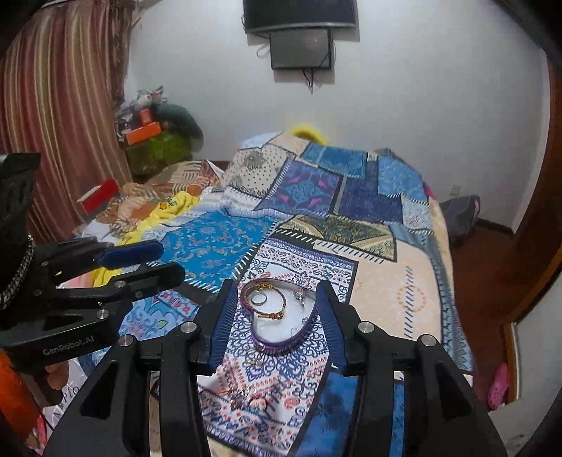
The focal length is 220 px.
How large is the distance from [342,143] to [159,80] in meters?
1.714

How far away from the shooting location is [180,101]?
152.4cm

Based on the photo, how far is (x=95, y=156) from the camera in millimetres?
1288

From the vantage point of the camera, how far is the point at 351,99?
3.767 feet

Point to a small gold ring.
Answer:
[255,362]

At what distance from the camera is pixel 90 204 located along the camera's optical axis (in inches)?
35.25

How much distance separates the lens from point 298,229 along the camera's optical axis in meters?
0.420

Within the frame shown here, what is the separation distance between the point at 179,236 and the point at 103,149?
1.700 m

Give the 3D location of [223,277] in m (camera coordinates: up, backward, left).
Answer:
(-0.071, -0.334, 0.079)

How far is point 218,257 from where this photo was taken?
38.7 centimetres

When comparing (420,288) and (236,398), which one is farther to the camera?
(420,288)

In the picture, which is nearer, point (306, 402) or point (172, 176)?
point (306, 402)

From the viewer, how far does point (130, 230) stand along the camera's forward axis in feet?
2.354

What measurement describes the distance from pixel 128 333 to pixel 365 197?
0.687 meters

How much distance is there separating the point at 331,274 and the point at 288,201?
0.320 m

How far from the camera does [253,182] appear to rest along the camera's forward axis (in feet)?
2.194

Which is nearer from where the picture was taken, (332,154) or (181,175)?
(332,154)

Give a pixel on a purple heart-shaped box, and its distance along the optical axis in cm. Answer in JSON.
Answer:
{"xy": [278, 348], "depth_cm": 22.5}

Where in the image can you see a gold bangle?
[265, 299]

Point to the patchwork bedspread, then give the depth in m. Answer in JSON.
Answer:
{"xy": [218, 243], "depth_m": 0.410}

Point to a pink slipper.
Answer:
(499, 387)

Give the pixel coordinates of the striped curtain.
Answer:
[53, 123]

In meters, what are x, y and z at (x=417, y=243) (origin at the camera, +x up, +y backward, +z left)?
(-0.026, -0.448, -0.353)
